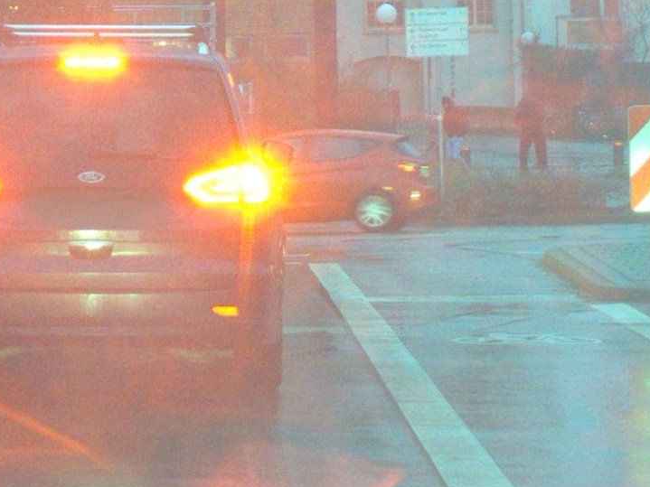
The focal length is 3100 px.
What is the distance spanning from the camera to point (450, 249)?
73.3 ft

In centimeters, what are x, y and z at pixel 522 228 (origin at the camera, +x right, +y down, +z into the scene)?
(142, -11, 2230)

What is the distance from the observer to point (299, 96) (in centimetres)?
2253

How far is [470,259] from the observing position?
2231 centimetres

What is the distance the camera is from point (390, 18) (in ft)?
73.1

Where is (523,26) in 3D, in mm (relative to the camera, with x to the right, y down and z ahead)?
(1433, -1555, 22324)

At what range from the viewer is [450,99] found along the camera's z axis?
73.2ft

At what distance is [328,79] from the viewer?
2240 cm

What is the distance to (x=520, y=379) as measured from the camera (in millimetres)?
22353

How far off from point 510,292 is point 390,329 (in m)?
0.91

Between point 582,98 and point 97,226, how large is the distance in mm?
8459

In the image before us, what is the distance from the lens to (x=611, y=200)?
73.1 feet

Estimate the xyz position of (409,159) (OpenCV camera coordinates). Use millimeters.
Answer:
(608, -602, 22365)

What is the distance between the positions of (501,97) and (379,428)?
2539mm

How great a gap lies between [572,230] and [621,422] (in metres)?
1.40

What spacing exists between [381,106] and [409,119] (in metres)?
0.22

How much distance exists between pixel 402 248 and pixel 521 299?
0.93m

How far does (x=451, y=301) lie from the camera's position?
22.3m
